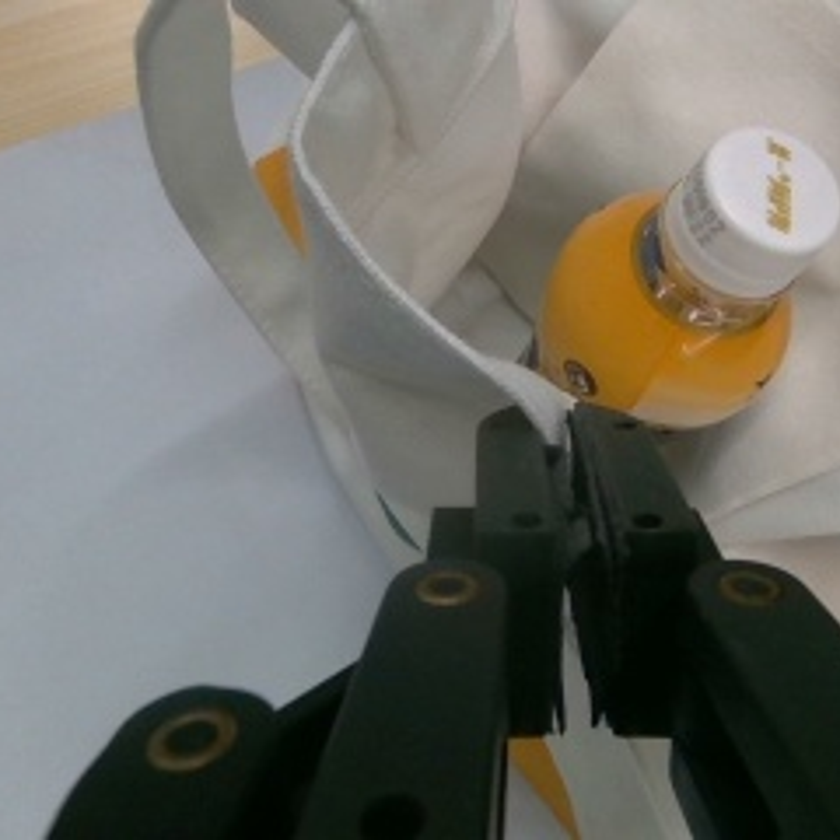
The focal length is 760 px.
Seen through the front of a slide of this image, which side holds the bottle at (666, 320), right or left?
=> right
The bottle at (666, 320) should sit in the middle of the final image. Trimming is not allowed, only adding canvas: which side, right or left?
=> right
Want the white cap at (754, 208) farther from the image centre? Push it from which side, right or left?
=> left
